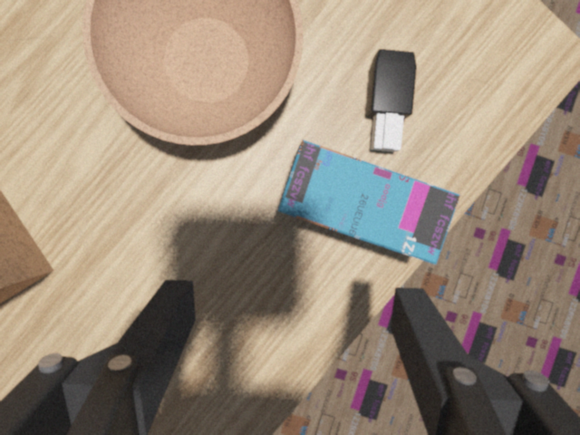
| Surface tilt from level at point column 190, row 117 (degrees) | 48 degrees |
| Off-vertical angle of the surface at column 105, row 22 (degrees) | 26 degrees |
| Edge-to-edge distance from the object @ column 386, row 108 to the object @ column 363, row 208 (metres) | 0.01 m |
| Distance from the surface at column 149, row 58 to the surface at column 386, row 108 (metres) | 0.10 m |
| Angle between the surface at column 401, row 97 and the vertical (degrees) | 90 degrees |
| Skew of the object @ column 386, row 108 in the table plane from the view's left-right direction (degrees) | 85 degrees |
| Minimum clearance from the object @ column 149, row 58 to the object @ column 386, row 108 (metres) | 0.04 m |
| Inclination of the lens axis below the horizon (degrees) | 86 degrees |
